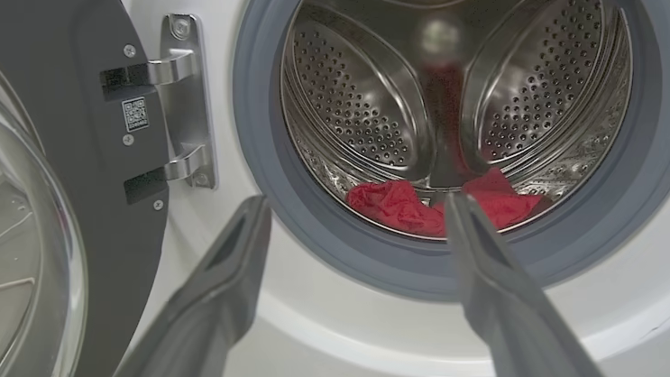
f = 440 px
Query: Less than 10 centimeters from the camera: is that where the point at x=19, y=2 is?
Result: no
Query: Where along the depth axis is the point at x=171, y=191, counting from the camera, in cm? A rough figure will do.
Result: approximately 40 centimeters
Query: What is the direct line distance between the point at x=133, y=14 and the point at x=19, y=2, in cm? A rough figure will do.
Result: approximately 10 centimeters
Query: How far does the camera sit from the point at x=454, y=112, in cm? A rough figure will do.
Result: approximately 72 centimeters
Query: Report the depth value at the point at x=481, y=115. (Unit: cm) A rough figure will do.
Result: approximately 71 centimeters
